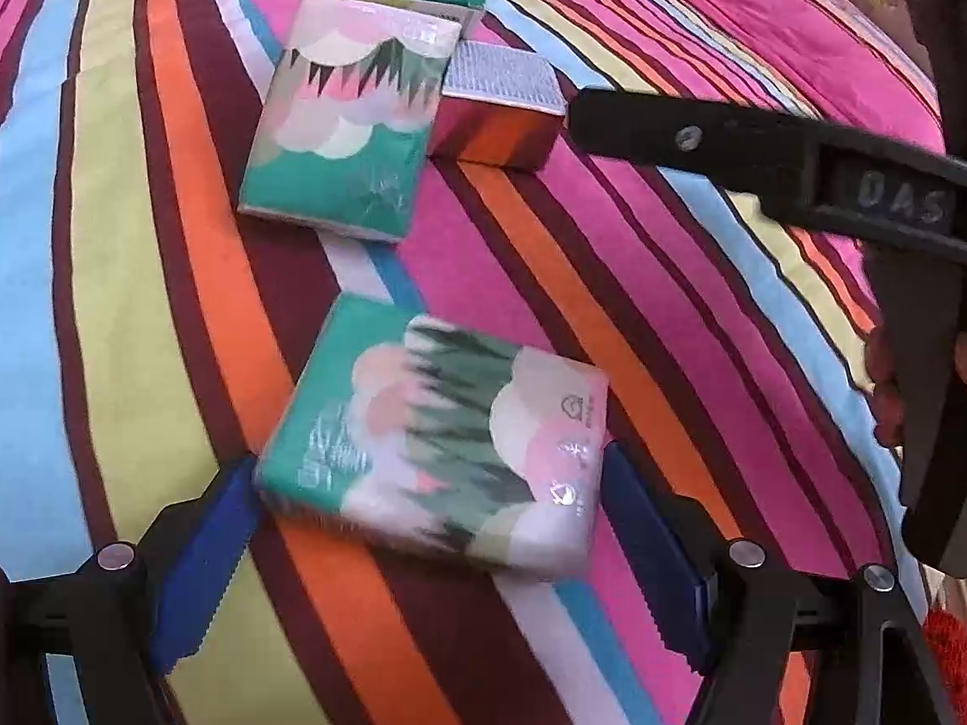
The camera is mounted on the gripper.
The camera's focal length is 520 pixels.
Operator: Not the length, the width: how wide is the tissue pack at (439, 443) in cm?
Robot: about 6.9 centimetres
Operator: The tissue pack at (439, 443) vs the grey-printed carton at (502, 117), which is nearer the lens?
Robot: the tissue pack
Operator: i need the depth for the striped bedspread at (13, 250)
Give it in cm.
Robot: about 12.5 centimetres
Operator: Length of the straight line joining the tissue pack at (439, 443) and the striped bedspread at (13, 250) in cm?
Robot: about 14.7 centimetres
